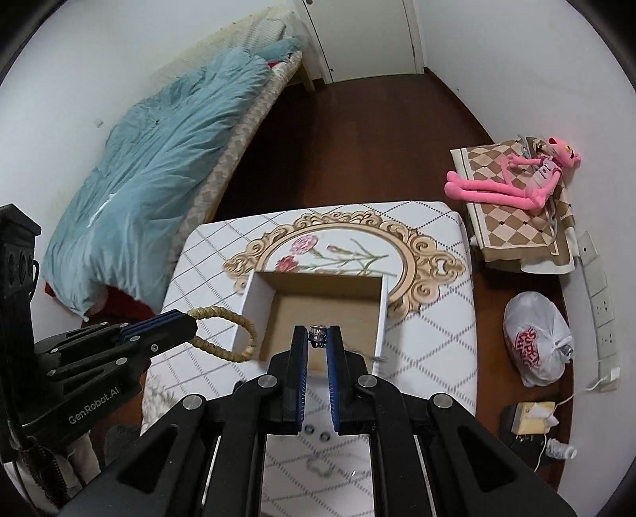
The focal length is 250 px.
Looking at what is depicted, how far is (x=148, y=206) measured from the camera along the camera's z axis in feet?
1.480

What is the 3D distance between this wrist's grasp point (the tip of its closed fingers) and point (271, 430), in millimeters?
65

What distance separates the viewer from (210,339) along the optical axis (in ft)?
1.255

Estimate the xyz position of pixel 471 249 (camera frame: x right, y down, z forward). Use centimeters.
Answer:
(45.4, -6.2, 61.4)

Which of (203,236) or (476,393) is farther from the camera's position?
(203,236)

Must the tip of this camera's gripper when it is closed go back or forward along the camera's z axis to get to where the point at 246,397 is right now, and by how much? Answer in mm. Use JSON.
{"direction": "back", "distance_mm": 58}

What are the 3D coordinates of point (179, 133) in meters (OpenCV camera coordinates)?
(-0.439, -0.440, 0.611)

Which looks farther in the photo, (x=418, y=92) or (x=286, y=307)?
(x=418, y=92)

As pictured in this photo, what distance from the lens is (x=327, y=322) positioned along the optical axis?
0.338 m

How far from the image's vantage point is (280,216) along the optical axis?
0.464 metres

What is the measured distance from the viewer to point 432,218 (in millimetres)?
365

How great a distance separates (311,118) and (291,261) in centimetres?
153.0

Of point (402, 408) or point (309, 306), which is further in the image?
point (309, 306)

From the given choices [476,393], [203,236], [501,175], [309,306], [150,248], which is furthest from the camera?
[501,175]

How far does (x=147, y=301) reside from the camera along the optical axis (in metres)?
0.443

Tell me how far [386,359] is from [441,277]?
5.49 inches

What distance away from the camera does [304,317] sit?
35.2 centimetres

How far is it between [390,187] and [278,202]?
21.01 inches

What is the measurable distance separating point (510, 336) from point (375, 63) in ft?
7.365

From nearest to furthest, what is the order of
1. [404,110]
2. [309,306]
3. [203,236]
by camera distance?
[309,306] → [203,236] → [404,110]

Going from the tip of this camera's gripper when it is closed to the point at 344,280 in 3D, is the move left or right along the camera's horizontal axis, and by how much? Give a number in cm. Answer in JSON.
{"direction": "right", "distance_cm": 3.4}

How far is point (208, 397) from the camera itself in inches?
13.13

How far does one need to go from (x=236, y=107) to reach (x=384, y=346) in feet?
2.927

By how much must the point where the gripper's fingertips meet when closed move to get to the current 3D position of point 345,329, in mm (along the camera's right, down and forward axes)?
(39, 44, 197)

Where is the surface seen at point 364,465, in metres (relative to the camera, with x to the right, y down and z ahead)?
(0.061, 0.245, 0.233)

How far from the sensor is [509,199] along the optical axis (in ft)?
1.780

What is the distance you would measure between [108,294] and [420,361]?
826mm
